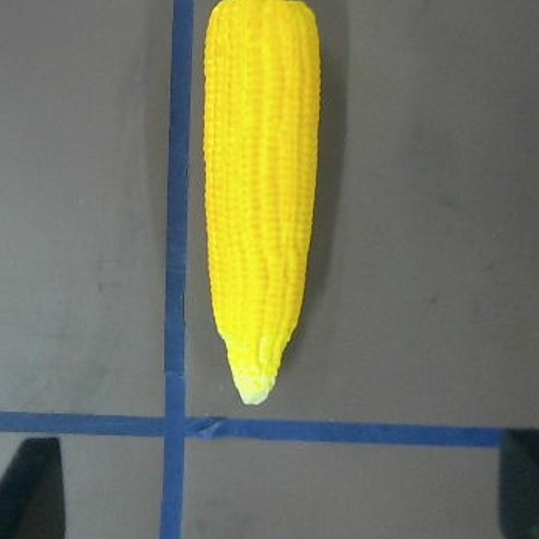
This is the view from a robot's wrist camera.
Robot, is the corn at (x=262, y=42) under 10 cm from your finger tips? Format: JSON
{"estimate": false}
